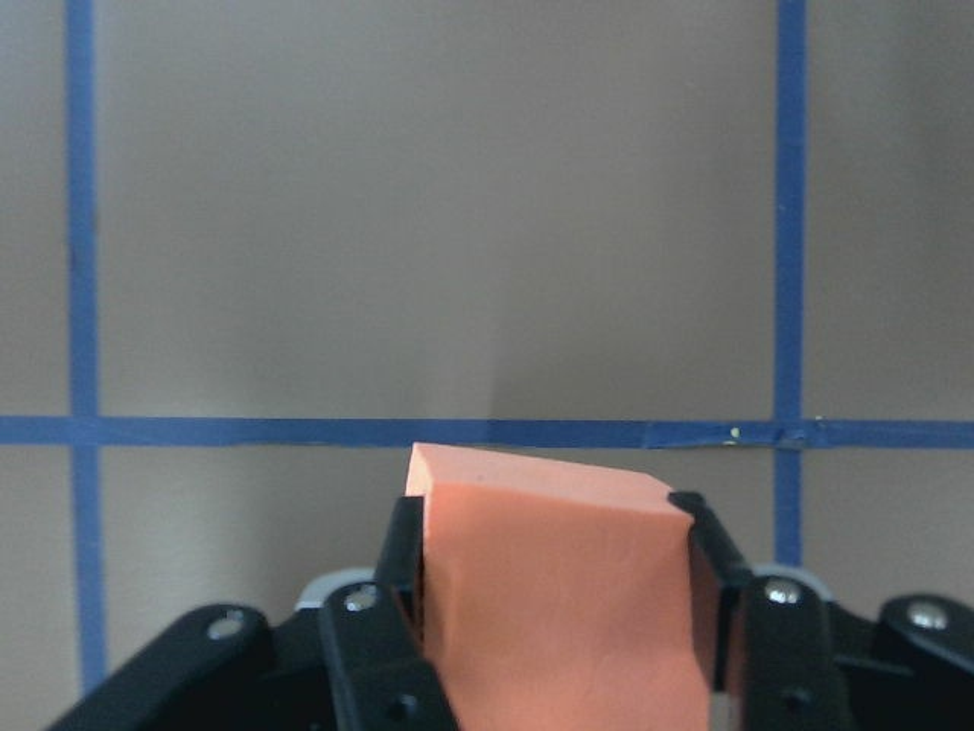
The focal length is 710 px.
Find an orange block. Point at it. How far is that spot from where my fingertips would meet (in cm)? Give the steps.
Where the fingertips would meet: pixel (550, 536), depth ≈ 15.9 cm
Orange block: pixel (556, 585), depth ≈ 13.0 cm
Ahead = object depth − fingertip depth = 13.0 − 15.9 = -2.9 cm
Right of the fingertips ≈ -0.1 cm
Down from the fingertips ≈ 0.2 cm
Straight-line distance = √(ahead² + right² + down²) = √((-2.9)² + (-0.1)² + 0.2²) = 2.9 cm
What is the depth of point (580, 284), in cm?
25.3
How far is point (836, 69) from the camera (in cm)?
25.4
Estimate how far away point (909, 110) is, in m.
0.254
